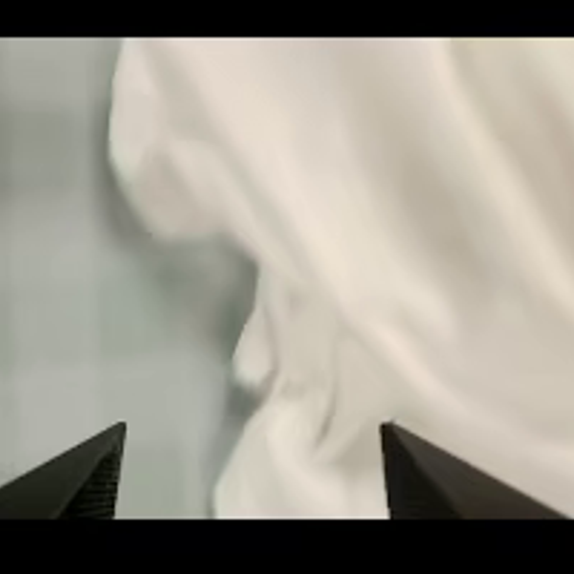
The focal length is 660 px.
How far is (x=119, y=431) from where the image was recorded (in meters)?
0.184

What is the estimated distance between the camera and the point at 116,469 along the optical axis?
7.11 inches

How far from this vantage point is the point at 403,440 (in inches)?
7.04

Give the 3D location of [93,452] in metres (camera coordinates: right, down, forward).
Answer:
(-0.049, 0.042, 0.164)

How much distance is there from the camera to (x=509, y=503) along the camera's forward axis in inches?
5.52

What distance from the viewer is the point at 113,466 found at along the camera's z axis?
0.176 metres

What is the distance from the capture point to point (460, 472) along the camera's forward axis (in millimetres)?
158

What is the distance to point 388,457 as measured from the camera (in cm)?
18.8

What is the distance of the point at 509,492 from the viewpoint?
0.146 m

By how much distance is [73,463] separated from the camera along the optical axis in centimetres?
15.6
